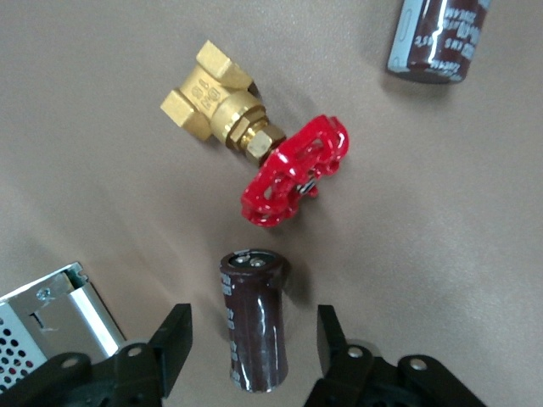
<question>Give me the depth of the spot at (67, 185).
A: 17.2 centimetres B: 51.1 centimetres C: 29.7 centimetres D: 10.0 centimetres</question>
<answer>A: 17.2 centimetres</answer>
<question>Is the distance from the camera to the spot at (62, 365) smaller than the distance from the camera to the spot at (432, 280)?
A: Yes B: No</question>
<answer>A: Yes</answer>
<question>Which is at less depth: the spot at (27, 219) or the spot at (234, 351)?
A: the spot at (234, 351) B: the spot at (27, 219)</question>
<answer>A: the spot at (234, 351)</answer>
